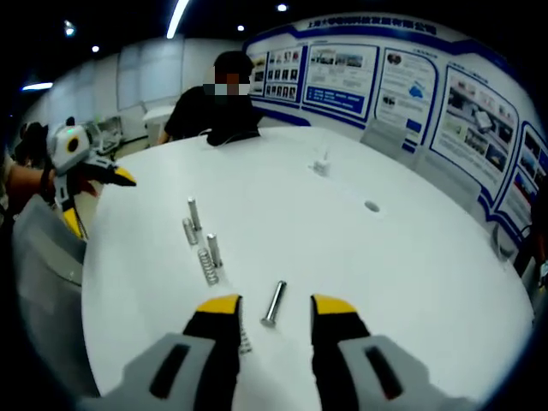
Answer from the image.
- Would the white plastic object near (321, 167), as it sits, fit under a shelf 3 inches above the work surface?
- Yes.
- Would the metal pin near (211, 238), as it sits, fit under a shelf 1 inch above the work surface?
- No.
